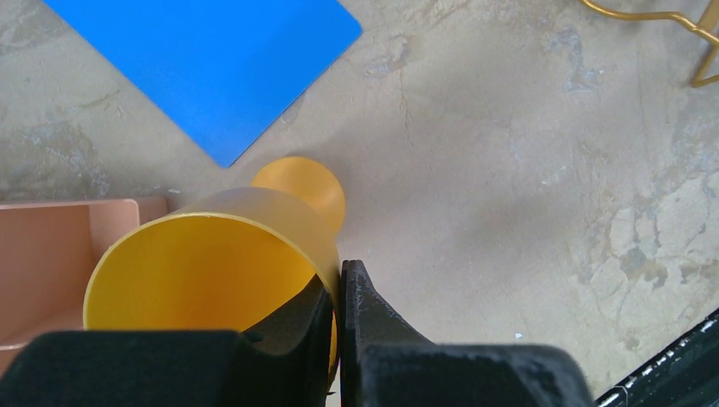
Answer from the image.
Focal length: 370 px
depth at pixel (620, 100) ... 31.0 cm
depth at pixel (460, 306) ... 31.7 cm
depth at pixel (261, 93) ... 28.9 cm
depth at pixel (555, 58) ... 30.4 cm
depth at pixel (65, 280) ... 25.9 cm
depth at pixel (658, 248) ... 32.3 cm
depth of pixel (625, 181) ... 31.6 cm
